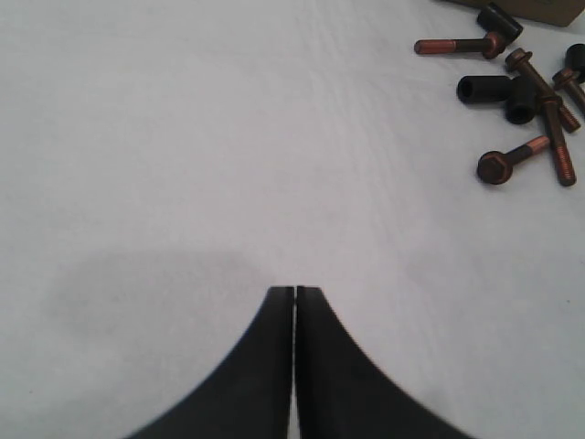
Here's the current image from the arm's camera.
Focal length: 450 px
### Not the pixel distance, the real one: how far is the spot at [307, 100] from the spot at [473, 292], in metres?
0.142 metres

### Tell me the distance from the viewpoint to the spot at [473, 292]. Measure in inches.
9.1 inches

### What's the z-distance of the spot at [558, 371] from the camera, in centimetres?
21.9 centimetres

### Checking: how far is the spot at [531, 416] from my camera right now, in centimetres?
20.3 centimetres

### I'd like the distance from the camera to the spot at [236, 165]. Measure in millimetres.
232 millimetres

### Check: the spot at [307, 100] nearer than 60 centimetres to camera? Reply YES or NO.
YES

